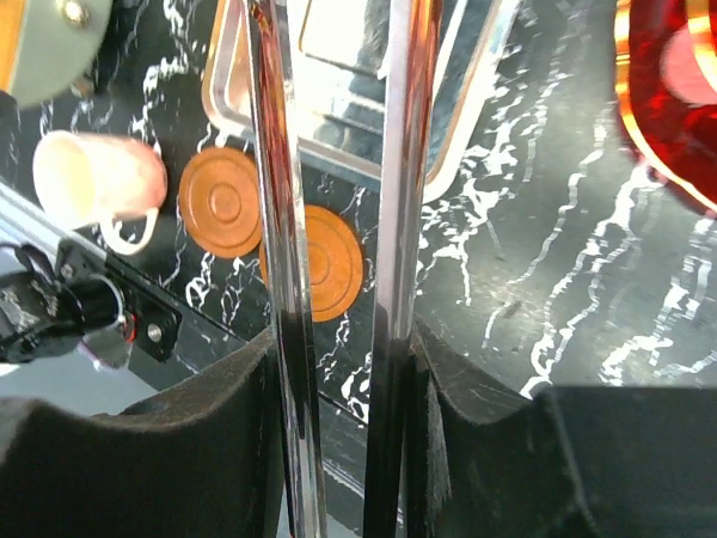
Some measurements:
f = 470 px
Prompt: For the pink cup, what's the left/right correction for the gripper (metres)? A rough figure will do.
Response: 0.23 meters to the left

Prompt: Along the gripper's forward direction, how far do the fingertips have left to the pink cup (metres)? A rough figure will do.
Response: Around 0.25 meters

